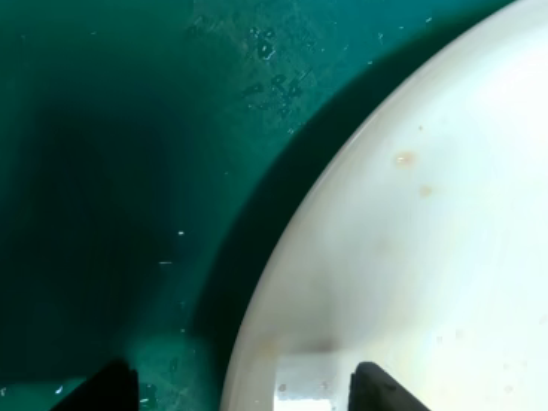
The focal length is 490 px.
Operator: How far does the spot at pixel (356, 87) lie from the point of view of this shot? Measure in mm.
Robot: 99 millimetres
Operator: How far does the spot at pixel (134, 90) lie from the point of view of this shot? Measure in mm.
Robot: 90 millimetres
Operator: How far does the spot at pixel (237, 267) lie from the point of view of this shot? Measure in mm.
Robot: 100 millimetres
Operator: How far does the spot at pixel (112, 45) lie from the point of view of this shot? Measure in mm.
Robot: 88 millimetres
